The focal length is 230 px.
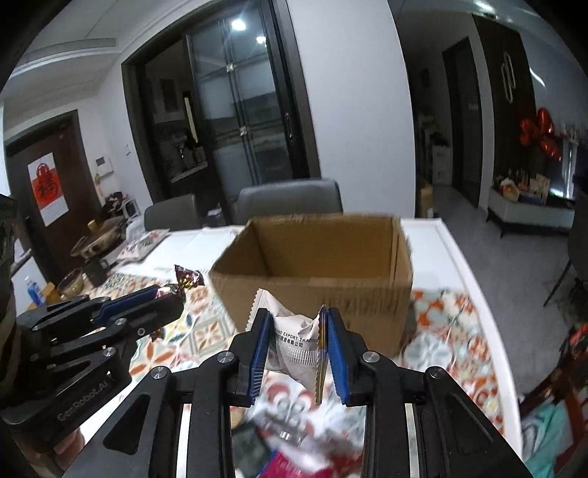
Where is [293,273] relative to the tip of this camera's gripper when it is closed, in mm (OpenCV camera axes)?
(-9, -1, 284)

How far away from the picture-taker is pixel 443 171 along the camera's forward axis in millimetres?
2734

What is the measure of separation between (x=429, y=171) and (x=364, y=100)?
2.57 metres

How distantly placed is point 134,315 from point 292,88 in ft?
4.80

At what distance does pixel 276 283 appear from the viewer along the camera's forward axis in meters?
0.23

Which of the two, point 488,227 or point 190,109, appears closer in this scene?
point 488,227

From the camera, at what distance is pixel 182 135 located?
2.61 meters

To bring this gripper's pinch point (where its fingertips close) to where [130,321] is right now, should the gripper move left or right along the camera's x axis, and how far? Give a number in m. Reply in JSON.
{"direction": "left", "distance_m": 0.089}

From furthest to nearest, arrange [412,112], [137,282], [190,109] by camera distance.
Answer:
[190,109]
[412,112]
[137,282]

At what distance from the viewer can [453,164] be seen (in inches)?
100.16

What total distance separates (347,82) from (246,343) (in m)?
1.37

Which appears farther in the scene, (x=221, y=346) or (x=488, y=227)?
(x=488, y=227)

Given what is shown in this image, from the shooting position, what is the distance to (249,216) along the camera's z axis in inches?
30.52

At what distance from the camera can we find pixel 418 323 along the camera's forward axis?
31.3cm

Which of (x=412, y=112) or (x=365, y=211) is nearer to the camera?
(x=412, y=112)

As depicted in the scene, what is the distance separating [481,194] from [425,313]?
8.422 ft

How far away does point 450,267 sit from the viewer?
40.0 centimetres

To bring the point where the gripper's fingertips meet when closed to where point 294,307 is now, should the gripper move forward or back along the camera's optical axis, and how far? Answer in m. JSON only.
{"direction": "forward", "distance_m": 0.114}

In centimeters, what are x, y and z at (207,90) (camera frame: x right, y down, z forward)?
(-65.8, -118.5, 124.0)

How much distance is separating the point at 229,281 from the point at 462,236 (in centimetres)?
214.1

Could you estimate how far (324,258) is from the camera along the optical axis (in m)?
0.38

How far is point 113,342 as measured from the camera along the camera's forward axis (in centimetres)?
6.8

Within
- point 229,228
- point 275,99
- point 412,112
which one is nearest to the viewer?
point 229,228

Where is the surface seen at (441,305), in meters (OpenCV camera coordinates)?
(0.249, 0.090, 0.328)

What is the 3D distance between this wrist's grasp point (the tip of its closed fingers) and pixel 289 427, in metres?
0.19

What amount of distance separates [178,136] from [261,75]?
6.672 feet

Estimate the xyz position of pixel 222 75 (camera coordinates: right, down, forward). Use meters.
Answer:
(-0.527, -1.247, 1.158)
